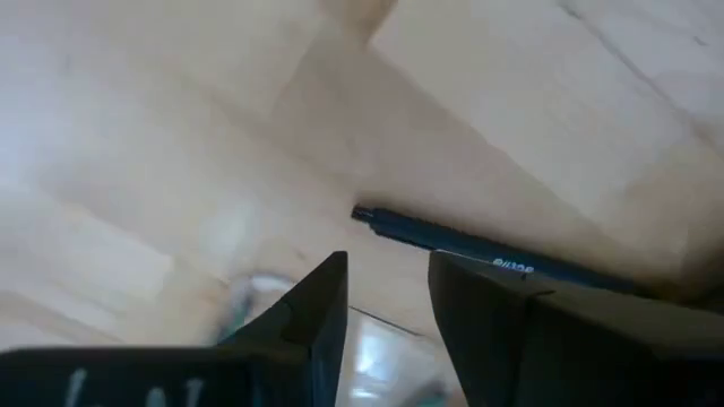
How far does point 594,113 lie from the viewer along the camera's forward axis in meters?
0.125

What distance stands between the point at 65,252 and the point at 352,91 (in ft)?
0.608

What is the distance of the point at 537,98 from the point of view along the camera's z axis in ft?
0.408

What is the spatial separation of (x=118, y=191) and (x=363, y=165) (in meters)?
0.116

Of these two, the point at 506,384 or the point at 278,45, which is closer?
the point at 506,384

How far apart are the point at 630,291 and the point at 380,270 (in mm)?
114

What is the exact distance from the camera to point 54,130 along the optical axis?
153mm

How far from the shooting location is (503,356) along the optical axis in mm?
70

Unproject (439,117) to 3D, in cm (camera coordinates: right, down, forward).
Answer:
(2.8, -3.1, 13.2)

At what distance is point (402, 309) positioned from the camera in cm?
19.4

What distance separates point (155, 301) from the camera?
215 mm

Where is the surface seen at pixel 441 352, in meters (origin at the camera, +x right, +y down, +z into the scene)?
(0.047, 0.087, 0.212)

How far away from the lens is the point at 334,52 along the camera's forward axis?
12.3cm

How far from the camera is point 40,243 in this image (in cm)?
19.6

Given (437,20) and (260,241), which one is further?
(260,241)

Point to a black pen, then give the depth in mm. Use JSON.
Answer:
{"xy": [454, 240], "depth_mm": 156}

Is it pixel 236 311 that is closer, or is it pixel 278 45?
pixel 278 45

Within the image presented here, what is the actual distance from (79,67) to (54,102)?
0.074ft
